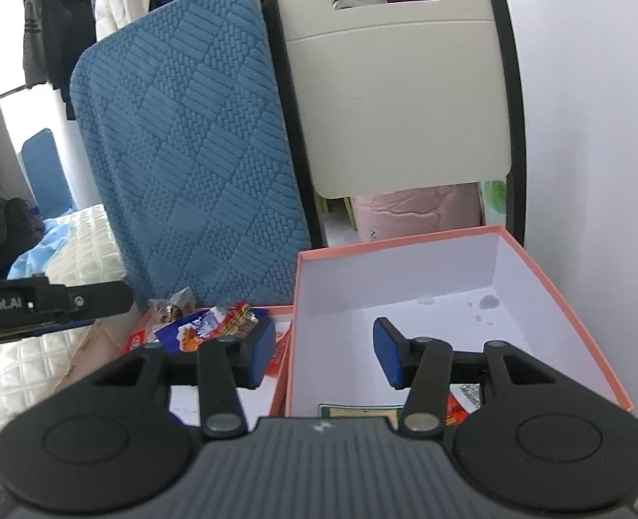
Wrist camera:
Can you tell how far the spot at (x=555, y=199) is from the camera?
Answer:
54.6 cm
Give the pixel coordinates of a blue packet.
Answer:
(x=186, y=331)
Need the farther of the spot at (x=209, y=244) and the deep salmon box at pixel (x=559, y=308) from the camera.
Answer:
the spot at (x=209, y=244)
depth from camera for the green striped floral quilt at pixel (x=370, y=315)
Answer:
not found
